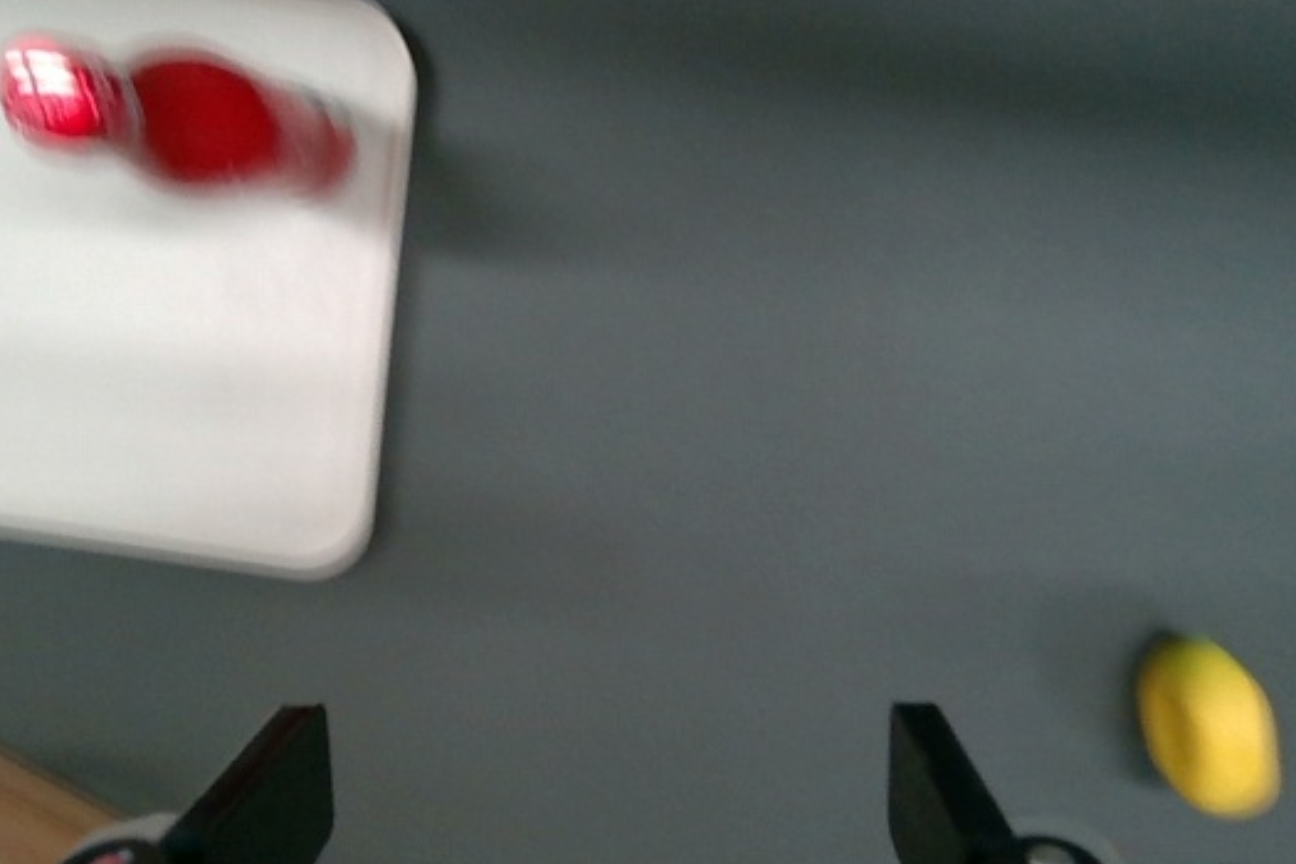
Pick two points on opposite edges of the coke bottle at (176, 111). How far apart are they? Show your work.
Physical span ~ 4.2 cm
Opposite edges: (170, 182), (182, 49)
Span in pixels = sqrt((182 - 170)**2 + (182 - 49)**2) = 134 px
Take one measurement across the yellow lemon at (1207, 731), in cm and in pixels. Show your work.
Physical span ~ 8.8 cm
Opposite edges: (1189, 635), (1224, 819)
Span in pixels = sqrt((1224 - 1189)**2 + (819 - 635)**2) = 187 px
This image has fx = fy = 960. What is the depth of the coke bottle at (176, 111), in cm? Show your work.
Distance = focal length * physical span / span in pixels = 960 * 4.2 / 134 = 30.1 cm
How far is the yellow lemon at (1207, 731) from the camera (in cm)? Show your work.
Distance = focal length * physical span / span in pixels = 960 * 8.8 / 187 = 45.2 cm
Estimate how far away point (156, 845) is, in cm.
10.2
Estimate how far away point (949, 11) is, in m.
0.423
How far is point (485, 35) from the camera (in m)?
0.422
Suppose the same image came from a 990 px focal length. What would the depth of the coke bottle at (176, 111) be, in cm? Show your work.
Distance = focal length * physical span / span in pixels = 990 * 4.2 / 134 = 31.0 cm
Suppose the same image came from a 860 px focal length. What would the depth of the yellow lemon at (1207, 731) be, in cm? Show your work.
Distance = focal length * physical span / span in pixels = 860 * 8.8 / 187 = 40.5 cm
